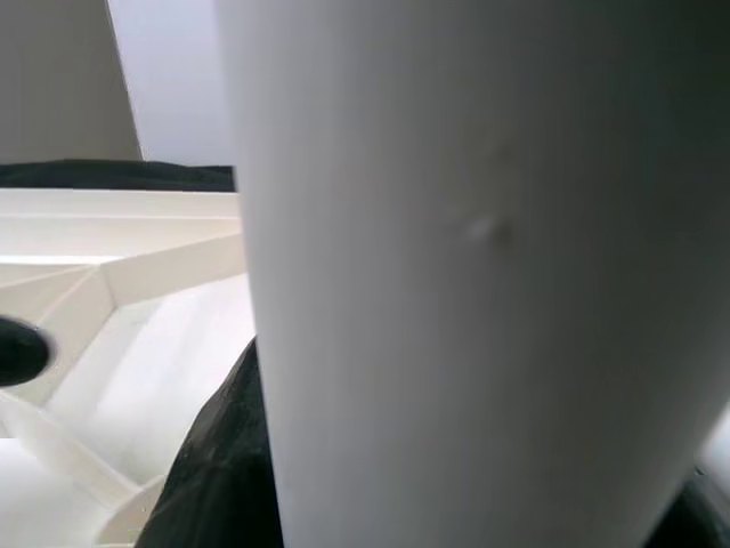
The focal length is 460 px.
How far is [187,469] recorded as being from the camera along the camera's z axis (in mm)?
63

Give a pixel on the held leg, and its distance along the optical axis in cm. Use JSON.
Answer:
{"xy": [479, 285], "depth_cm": 5.0}

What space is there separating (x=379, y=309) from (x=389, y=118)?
0.02m

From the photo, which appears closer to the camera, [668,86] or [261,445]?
[668,86]

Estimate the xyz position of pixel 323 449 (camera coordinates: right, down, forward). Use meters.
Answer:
(-0.006, 0.025, 0.062)

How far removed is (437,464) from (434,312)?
0.02 meters

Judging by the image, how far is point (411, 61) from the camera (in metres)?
0.04

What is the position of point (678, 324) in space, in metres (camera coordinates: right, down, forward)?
(0.038, 0.007, 0.056)

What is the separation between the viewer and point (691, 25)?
0.141 feet

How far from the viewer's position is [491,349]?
5.2cm

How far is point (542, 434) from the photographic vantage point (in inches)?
2.19

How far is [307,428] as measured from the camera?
63 millimetres

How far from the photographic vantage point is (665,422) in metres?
0.06

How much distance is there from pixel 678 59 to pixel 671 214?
0.050ft

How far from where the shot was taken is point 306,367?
0.06 m
